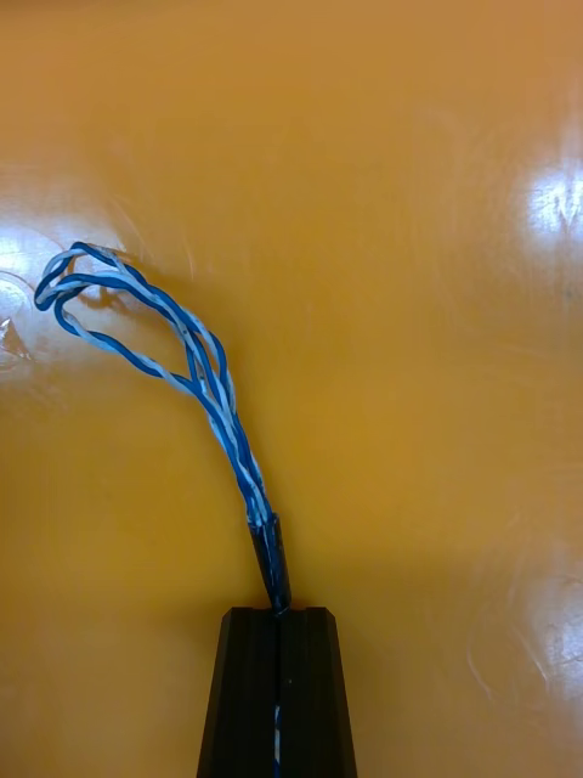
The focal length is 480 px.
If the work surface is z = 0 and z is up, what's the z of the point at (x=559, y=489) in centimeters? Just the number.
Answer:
0.0
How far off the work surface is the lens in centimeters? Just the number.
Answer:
9.1
